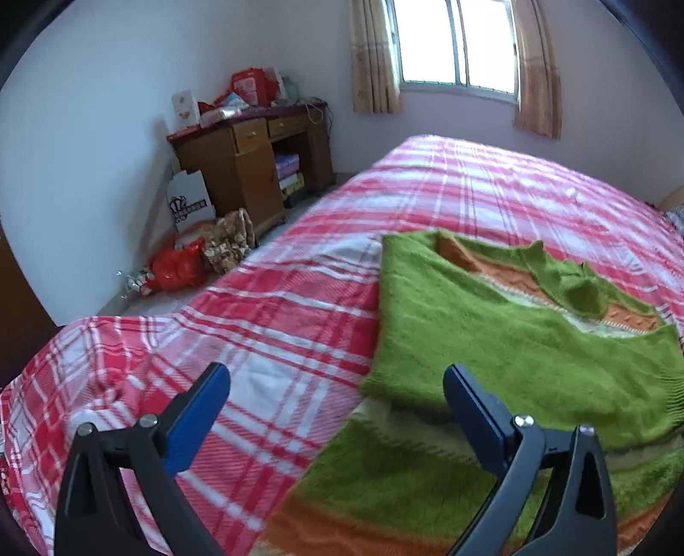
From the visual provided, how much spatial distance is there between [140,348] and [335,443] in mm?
280

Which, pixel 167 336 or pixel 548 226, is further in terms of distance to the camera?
pixel 548 226

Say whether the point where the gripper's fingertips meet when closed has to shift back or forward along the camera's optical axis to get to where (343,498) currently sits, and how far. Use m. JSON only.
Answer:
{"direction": "back", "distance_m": 0.029}

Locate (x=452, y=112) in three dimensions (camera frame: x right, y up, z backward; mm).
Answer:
(893, 1351, -1495)

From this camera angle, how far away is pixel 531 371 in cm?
13.2

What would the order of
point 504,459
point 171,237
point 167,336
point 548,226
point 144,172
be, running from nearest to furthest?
point 504,459 → point 167,336 → point 548,226 → point 144,172 → point 171,237

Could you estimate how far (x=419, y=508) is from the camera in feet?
0.31

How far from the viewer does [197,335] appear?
0.21 metres

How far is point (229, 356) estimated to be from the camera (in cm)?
18.9

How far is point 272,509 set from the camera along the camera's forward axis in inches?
4.08

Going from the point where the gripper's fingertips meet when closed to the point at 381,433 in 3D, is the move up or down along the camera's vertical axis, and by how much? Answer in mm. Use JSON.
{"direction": "down", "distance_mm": 40}

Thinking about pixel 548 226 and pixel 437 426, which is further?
pixel 548 226

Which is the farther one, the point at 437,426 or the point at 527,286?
the point at 527,286

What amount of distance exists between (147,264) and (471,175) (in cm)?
170.7

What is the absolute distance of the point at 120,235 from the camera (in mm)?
1143

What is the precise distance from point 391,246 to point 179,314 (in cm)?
22.7

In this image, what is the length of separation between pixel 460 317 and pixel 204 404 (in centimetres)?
16.3

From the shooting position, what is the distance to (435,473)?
0.11 m

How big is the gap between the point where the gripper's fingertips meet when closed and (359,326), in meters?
0.07

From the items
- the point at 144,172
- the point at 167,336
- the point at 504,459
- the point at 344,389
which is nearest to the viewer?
the point at 504,459

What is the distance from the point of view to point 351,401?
151 millimetres

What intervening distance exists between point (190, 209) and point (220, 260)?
504 mm

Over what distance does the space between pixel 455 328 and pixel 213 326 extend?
20.1 centimetres

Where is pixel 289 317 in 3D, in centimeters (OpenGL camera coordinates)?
(-3.6, -2.2, -21.3)

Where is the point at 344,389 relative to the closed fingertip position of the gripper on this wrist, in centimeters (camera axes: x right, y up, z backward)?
(0.7, -2.7, -2.7)

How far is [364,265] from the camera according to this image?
0.25 m

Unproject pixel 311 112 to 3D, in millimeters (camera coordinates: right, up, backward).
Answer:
(-175, 1355, -1653)
